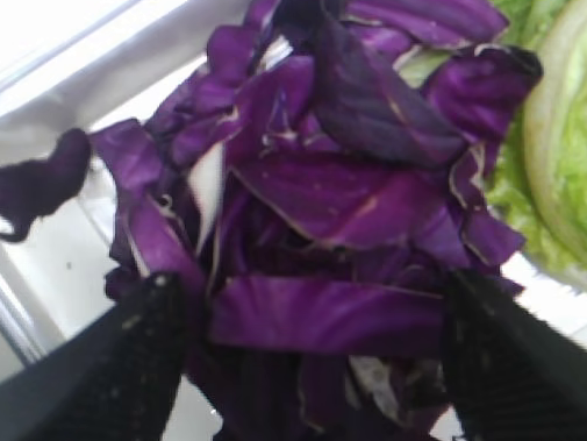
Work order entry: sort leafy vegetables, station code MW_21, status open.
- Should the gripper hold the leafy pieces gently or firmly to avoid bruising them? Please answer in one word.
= Gently.
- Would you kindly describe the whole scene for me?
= A loose pile of torn purple leaves fills the middle of the view, with pale green leaves at the right edge. They rest on a light surface with shiny, metallic-looking edges at the left. Two dark, blurry gripper fingers reach in from the bottom corners.
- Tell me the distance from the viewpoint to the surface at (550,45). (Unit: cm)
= 12.3
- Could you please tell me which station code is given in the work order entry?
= The station code is MW_21.
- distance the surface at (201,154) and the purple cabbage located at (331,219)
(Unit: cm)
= 3.8
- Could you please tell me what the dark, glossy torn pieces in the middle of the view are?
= Pieces of purple cabbage.
